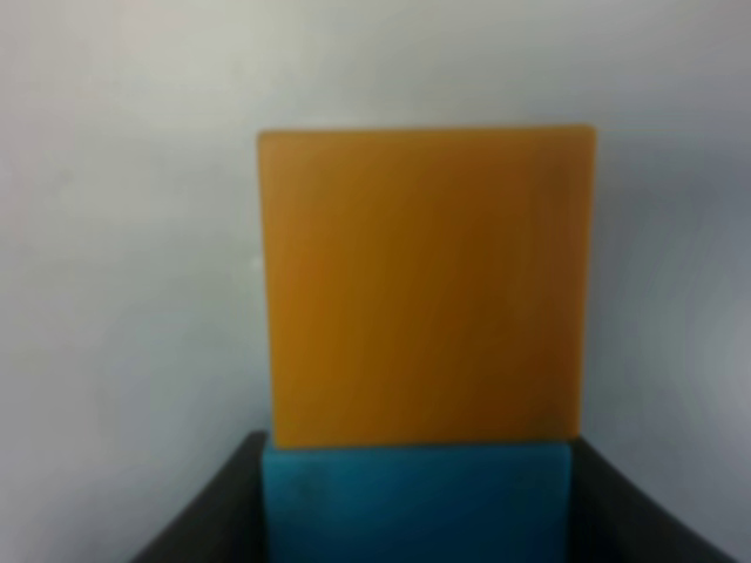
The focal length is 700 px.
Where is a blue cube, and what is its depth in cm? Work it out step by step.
Pixel: (418, 499)
Opposite edges: (263, 502), (568, 502)
Size in pixels = 568 - 263 = 305 px
True size: about 4.5 cm
Depth = focal length * true size / size in pixels = 700 * 4.5 / 305 = 10.3 cm
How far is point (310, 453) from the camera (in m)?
0.10
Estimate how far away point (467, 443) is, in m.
0.10
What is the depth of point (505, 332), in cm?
9.9
